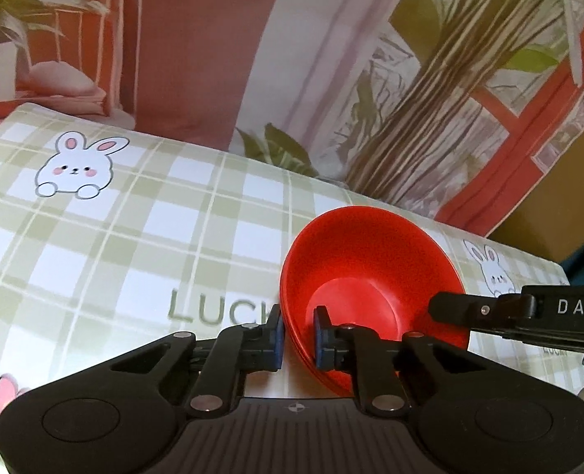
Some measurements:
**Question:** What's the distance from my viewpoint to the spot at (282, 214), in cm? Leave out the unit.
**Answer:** 26.1

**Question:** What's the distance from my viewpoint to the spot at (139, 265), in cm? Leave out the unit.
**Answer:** 18.5

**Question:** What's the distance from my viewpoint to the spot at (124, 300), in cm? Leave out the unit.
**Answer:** 16.7

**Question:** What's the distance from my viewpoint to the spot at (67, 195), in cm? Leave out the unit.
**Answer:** 19.2

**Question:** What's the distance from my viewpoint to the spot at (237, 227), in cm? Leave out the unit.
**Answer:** 23.4

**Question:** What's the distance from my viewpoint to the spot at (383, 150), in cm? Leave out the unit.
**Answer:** 32.9

